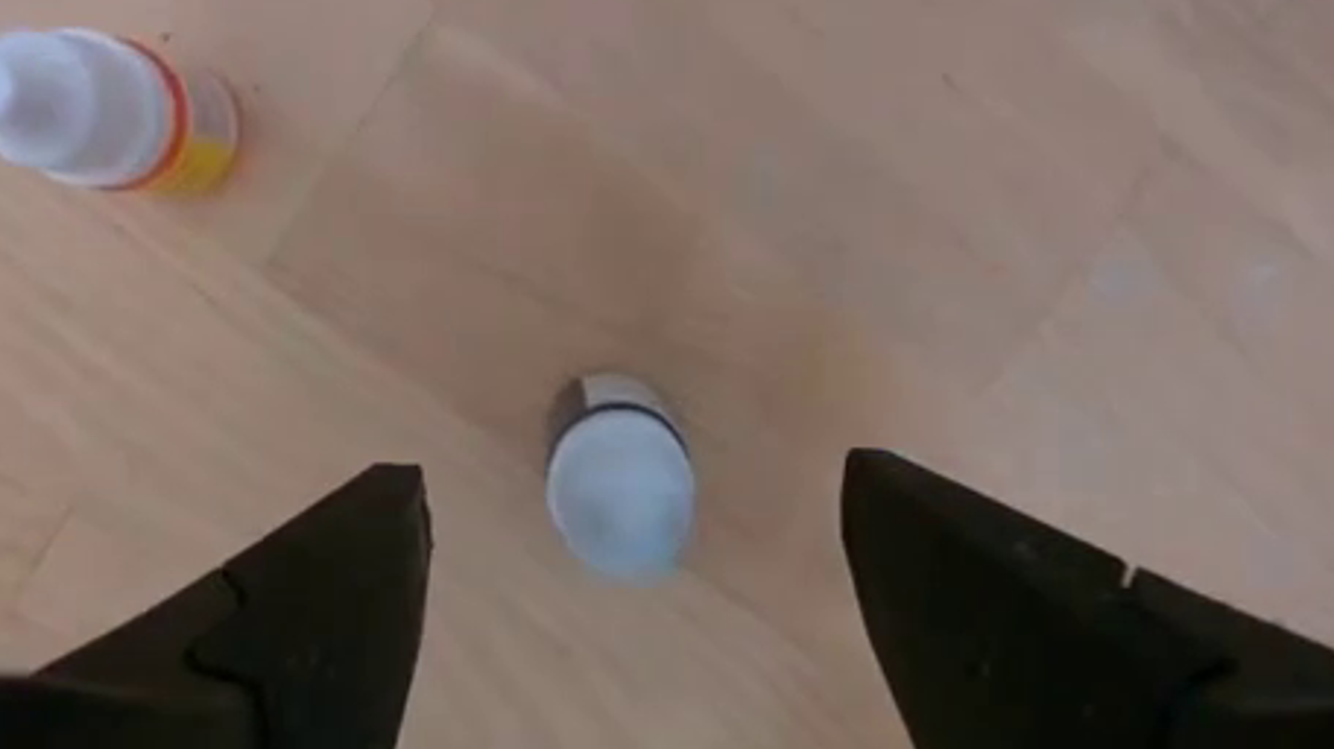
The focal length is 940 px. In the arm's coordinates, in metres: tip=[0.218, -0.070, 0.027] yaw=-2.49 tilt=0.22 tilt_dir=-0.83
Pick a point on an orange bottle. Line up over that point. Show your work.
Orange bottle: at (92, 109)
Going straight down, the gripper lands at: (641, 483)
Offset right in the image ≈ -0.058 m
Offset up in the image ≈ 0.043 m
Image right, in the arm's axes = (cos(yaw), sin(yaw)) = (cos(-2.49), sin(-2.49)) = (-0.795, -0.606)
Image up, in the arm's axes = (-sin(yaw), cos(yaw)) = (0.606, -0.795)
Move = offset right * image right + offset up * image up = -0.058 * (-0.795, -0.606) + 0.043 * (0.606, -0.795) = (0.072, 0.001) m
Goal = tip + move = (0.218, -0.070) + (0.072, 0.001) = (0.290, -0.069) m
Length of the move = sqrt(0.072^2 + 0.001^2) = 0.072 m
Already lined up (within 0.02 m)? 0.072 >= 0.02, so no
